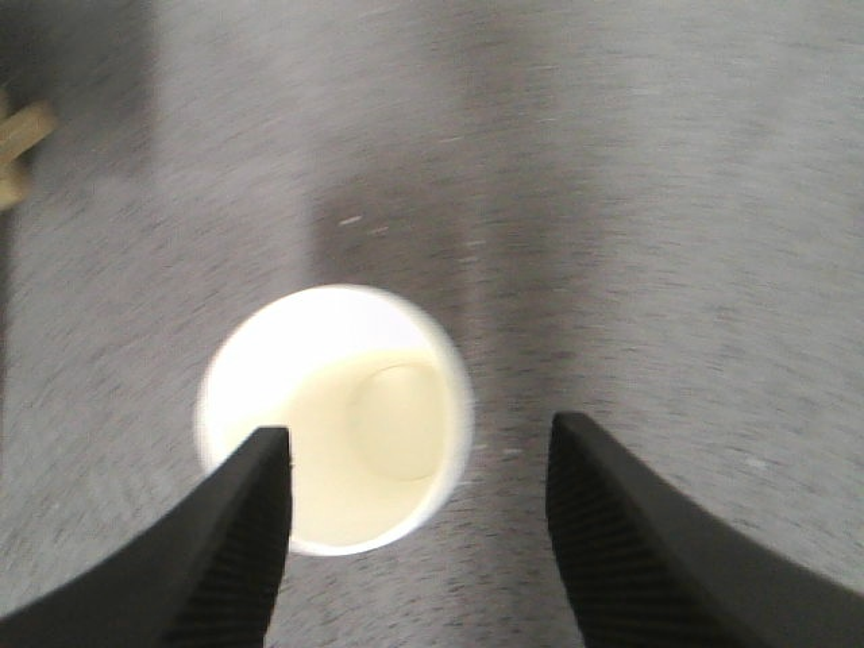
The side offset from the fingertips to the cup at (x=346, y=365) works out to 3.1 cm to the left.
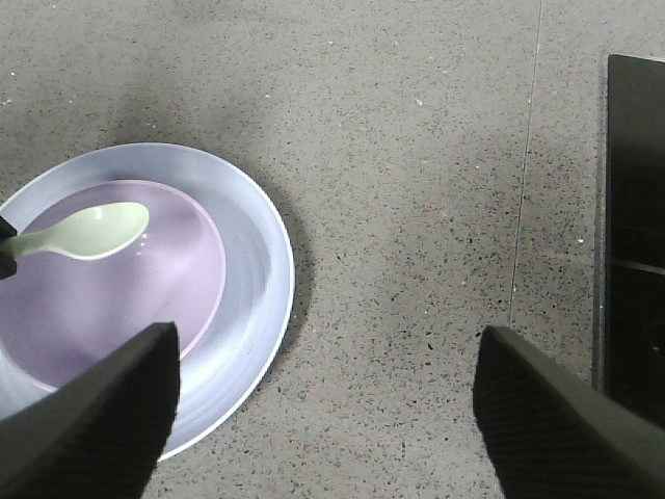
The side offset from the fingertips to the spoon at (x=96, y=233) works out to 15.3 cm to the left.
